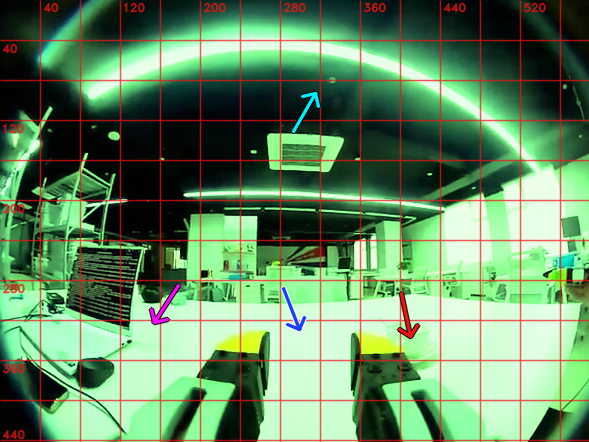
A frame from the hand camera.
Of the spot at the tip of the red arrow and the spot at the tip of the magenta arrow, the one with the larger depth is the spot at the tip of the magenta arrow.
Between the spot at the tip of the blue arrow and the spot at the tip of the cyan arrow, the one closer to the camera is the spot at the tip of the blue arrow.
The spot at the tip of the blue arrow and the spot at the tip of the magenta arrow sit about 52 centimetres from each other.
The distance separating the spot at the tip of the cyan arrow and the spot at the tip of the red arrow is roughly 227 centimetres.
